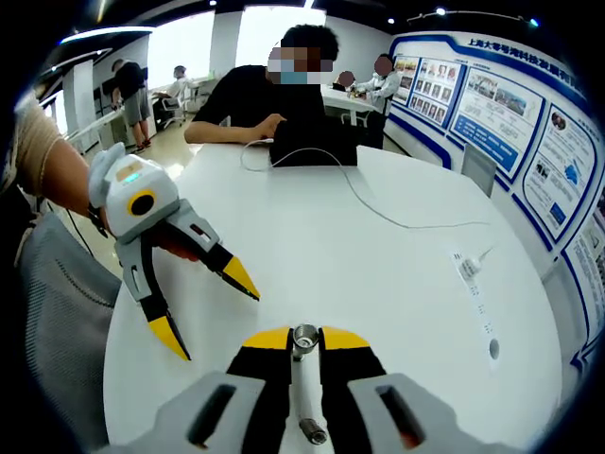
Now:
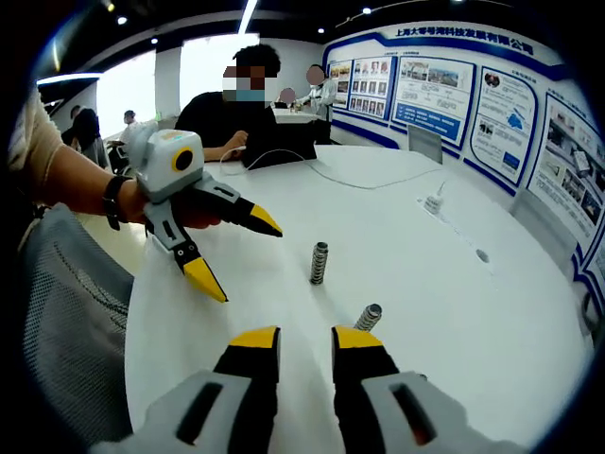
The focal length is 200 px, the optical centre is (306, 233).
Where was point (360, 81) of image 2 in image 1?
[425, 82]
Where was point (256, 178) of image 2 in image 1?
[279, 178]
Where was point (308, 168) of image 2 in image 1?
[342, 179]
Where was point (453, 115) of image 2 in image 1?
[512, 145]
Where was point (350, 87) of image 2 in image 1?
[413, 85]
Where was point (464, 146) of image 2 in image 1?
[516, 180]
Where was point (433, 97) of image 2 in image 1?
[496, 119]
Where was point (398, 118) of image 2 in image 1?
[456, 130]
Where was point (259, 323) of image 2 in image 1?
hidden
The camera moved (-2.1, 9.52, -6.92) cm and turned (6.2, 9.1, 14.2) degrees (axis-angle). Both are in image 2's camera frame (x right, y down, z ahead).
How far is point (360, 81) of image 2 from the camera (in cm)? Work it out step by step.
In image 1: (425, 82)
Lens distortion: too large to triangulate
Depth ≈ 257.8 cm
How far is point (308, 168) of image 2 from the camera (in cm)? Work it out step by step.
In image 1: (342, 179)
Lens distortion: small
Corrected for the turn = (342, 179) rotated by (-6.2, -9.1, -14.2) degrees = (299, 199)
Shift in y = 199 - 168 = 31 px
Pixels from centre = 199 - 233 = -34 px
Depth = (focal length * move down - pixels from centre * move ahead) / shift = (200 * 9.52 - (-34) * (-6.92)) / 31 = (1904 - 235.28) / 31 = 1668.72 / 31 = 53.8 cm
